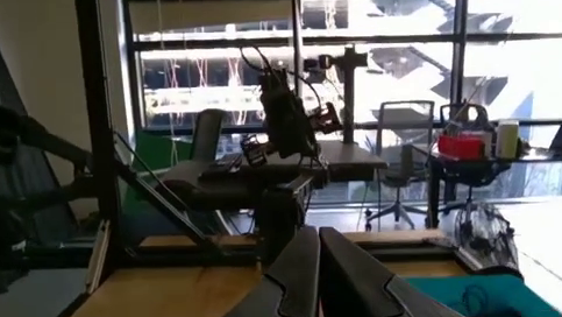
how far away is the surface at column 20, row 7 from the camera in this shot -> 123.6in
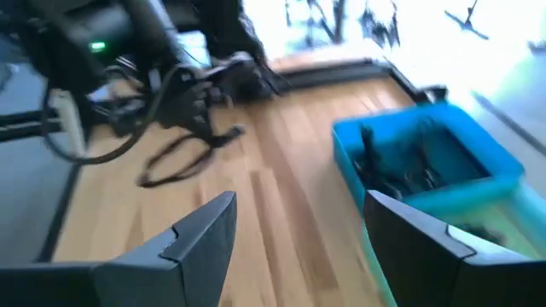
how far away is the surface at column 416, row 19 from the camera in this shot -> 118.9in
